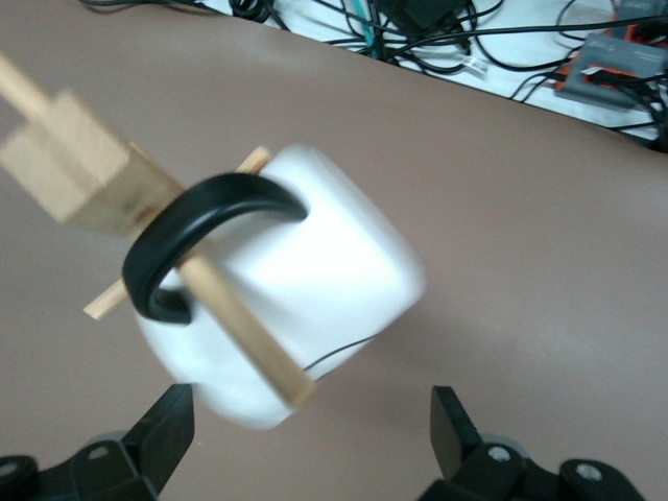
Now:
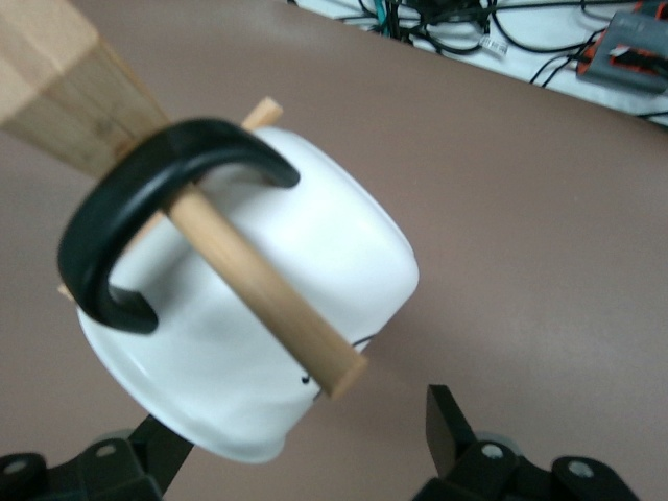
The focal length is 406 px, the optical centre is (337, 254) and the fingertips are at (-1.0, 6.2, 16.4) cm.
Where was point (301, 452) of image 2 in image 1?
[303, 440]
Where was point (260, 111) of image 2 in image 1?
[255, 156]
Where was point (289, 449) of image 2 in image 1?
[291, 433]
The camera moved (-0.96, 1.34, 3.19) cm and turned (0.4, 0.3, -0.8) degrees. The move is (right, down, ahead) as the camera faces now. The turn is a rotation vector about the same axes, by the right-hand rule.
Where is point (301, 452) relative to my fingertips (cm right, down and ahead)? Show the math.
Same point in image 1: (303, 440)
Lens distortion: small
With the camera's turn undone = (303, 440) rotated by (-0.4, -0.3, 0.8) degrees = (298, 443)
Disparity in y = 443 - 452 = -9 px, too small to triangulate
Estimated depth ≈ 39.2 cm
Right of the camera = (x - centre x) × depth / focal length = (301 - 337) × 39.2 / 406 = -3.5 cm
Down from the camera = (y - centre y) × depth / focal length = (452 - 254) × 39.2 / 406 = 19.1 cm
Offset = (right, down, depth) - fingertips = (-3.5, 19.1, 39.2) - (-1.0, 6.2, 16.4) = (-2.5, 12.9, 22.8) cm
Would the fingertips close on that exact spot? no
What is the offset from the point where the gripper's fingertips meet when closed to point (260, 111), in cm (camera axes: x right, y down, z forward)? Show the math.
Same point in image 1: (255, 156)
Lens distortion: small
With the camera's turn undone = (255, 156) rotated by (-0.4, -0.3, 0.8) degrees = (254, 158)
Disparity in y = 158 - 111 = 47 px
Pixels from centre = 158 - 254 = -96 px
Depth = (focal length × move down - pixels from centre × move ahead) / disparity = (406 × 1.34 - (-96) × 3.19) / 47 = (544.04 - (-306.24)) / 47 = 850.28 / 47 = 18.1 cm
Right of the camera = (x - centre x) × depth / focal length = (260 - 337) × 18.1 / 406 = -3.4 cm
Down from the camera = (y - centre y) × depth / focal length = (111 - 254) × 18.1 / 406 = -6.4 cm
Offset = (right, down, depth) - fingertips = (-3.4, -6.4, 18.1) - (-1.0, 6.2, 16.4) = (-2.4, -12.6, 1.7) cm
Would the fingertips close on that exact spot? no
